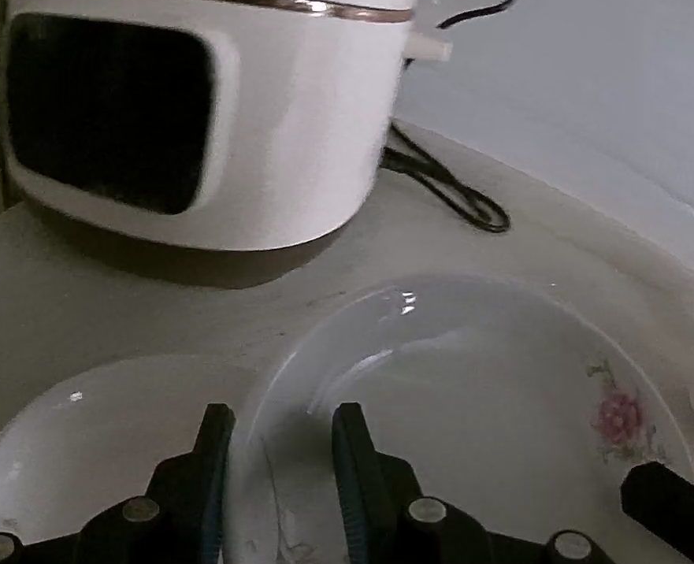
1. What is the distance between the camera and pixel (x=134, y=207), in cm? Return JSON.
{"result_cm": 20.6}
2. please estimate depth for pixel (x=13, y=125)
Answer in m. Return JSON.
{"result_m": 0.196}
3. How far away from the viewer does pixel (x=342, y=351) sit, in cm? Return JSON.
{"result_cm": 14.0}
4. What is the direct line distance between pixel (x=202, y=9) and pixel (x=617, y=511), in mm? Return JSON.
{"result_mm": 234}
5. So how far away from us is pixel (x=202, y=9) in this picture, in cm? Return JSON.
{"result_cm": 15.6}
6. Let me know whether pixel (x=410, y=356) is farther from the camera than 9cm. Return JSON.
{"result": true}
